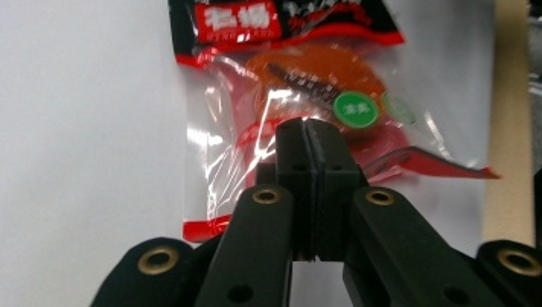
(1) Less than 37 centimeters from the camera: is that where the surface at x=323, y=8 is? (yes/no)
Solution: yes
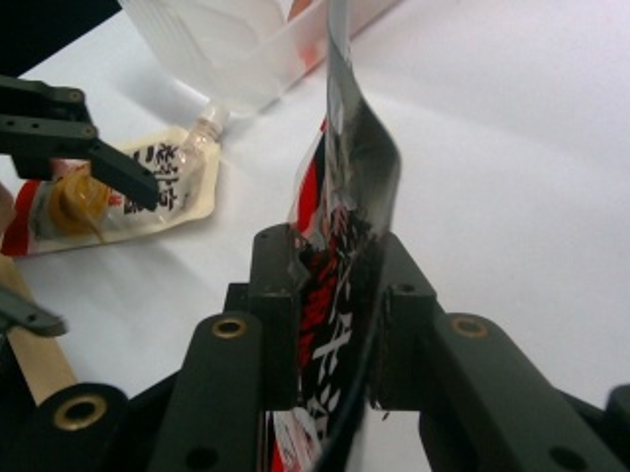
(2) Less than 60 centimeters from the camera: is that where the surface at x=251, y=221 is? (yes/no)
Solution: yes
